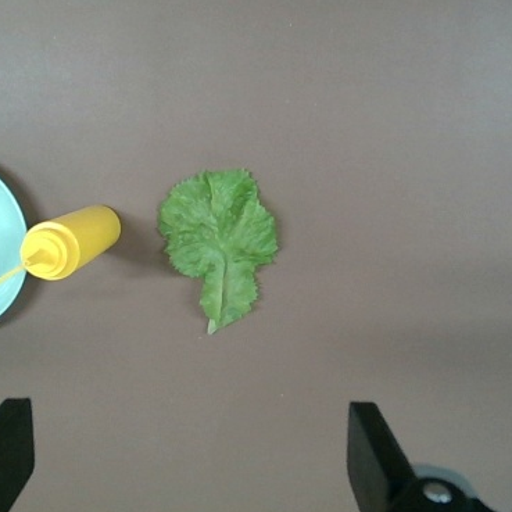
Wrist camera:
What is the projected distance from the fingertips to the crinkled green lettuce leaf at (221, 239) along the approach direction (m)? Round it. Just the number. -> 0.38
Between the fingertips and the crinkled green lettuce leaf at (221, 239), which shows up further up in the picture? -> the crinkled green lettuce leaf at (221, 239)
